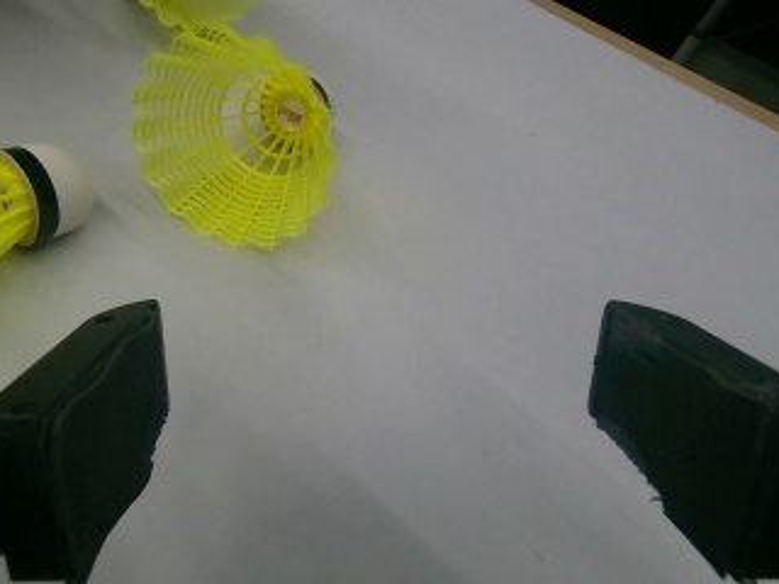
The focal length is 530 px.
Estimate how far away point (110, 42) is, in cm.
23.4
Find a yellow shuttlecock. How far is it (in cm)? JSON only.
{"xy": [234, 113], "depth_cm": 18.4}
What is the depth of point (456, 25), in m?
0.330
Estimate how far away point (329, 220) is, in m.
0.188
